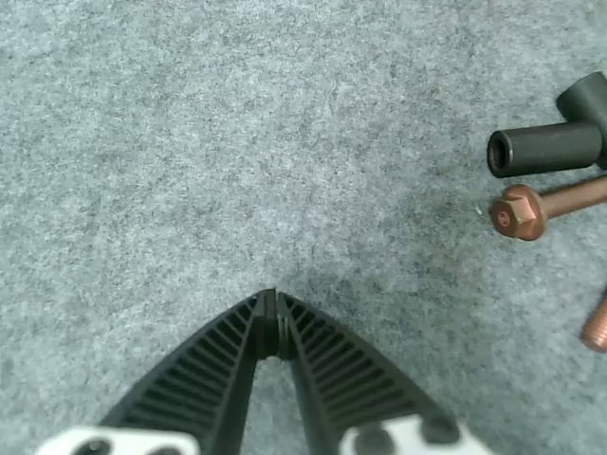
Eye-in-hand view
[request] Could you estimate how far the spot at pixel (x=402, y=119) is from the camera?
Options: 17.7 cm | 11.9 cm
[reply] 17.7 cm
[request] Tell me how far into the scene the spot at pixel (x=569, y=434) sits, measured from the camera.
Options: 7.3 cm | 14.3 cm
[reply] 14.3 cm
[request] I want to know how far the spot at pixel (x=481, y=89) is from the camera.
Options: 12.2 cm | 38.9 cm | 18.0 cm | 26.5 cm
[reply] 18.0 cm
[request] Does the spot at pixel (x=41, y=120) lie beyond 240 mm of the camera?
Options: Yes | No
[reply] No
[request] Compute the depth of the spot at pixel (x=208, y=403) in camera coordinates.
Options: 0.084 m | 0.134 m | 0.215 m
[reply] 0.084 m
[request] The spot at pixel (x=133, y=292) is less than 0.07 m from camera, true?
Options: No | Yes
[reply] No
